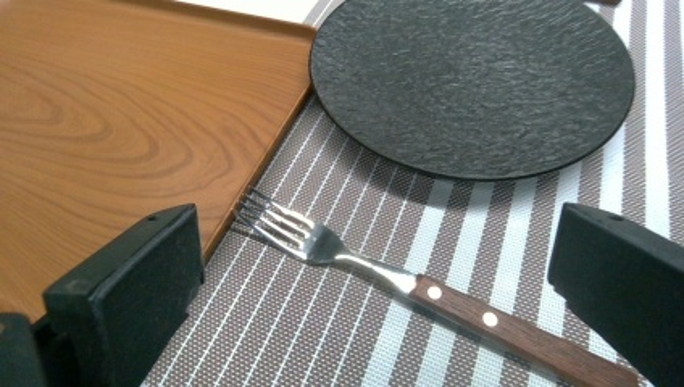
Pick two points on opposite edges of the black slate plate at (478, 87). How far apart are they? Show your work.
Physical size ~ 19.3 cm
Opposite edges: (316, 90), (633, 90)
Apparent size = 633 - 316 = 317 px
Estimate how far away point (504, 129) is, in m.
0.214
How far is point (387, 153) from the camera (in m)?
0.198
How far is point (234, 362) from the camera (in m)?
0.170
